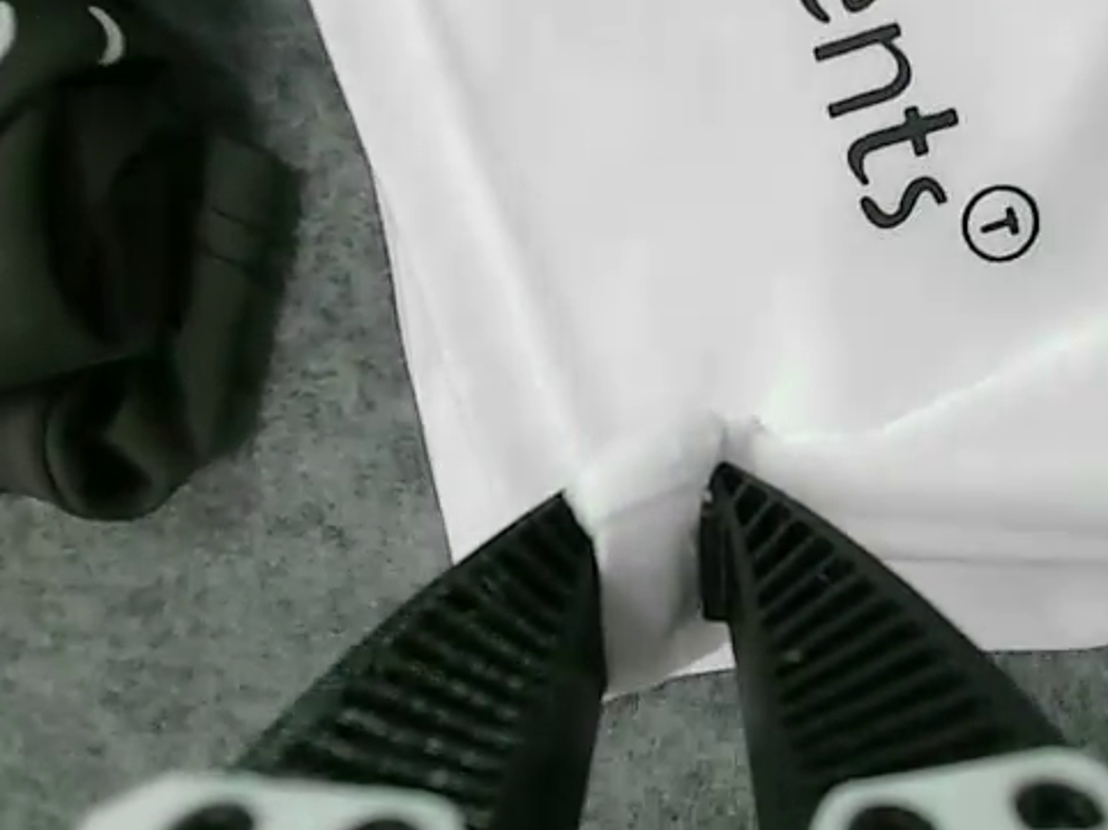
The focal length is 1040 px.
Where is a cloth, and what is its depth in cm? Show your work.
Location: (146, 227)
Edges: (147, 28), (147, 510)
Apparent size = 510 - 28 = 482 px
Physical size ≈ 7.4 cm
Distance from the camera = focal length * physical size / apparent size = 1040 * 7.4 / 482 = 16.0 cm
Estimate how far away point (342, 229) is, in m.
0.173
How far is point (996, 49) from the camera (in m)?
0.156
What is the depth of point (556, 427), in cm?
15.9
